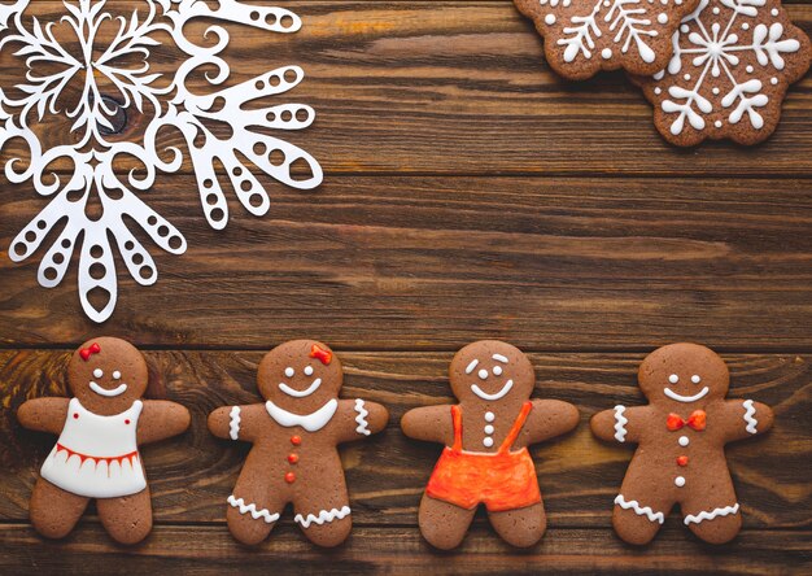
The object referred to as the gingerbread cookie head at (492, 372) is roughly 4.2 centimetres long.
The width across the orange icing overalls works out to 5.2 centimetres.
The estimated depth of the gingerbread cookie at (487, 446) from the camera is 67.1 centimetres.
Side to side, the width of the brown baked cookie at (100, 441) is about 8.1 centimetres.
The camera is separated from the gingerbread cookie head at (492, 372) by 67.4 centimetres.
